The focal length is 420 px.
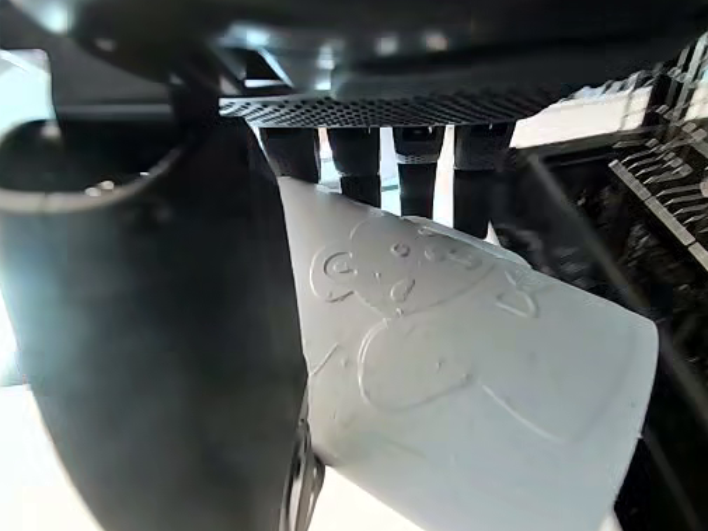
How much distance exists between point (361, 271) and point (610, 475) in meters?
0.060

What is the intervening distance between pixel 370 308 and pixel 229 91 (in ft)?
0.163

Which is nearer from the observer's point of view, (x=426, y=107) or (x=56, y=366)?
(x=56, y=366)

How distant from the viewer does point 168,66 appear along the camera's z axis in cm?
5.0

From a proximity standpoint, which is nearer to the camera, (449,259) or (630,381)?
(630,381)

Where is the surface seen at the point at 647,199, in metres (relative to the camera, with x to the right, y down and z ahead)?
(0.360, -0.081, 0.494)

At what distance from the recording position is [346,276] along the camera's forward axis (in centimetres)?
9.7

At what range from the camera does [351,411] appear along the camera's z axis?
0.263ft

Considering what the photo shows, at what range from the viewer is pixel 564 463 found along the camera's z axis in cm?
6.9

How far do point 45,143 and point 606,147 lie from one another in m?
0.682

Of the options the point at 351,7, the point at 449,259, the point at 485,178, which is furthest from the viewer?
the point at 485,178

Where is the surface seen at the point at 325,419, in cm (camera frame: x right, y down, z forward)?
(-0.5, 2.8, 8.1)

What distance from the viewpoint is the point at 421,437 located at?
0.249 feet

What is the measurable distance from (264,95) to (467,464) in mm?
70

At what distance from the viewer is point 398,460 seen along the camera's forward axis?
0.076m

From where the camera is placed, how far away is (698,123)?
1.858 ft

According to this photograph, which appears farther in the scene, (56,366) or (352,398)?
(352,398)

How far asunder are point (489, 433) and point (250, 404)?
0.136 ft

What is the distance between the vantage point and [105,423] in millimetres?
51

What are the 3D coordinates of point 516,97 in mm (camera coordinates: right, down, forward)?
(27, -28, 68)

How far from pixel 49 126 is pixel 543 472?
0.084 m

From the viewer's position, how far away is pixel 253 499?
6.4 cm

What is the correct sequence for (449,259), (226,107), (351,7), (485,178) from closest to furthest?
(351,7) → (226,107) → (449,259) → (485,178)
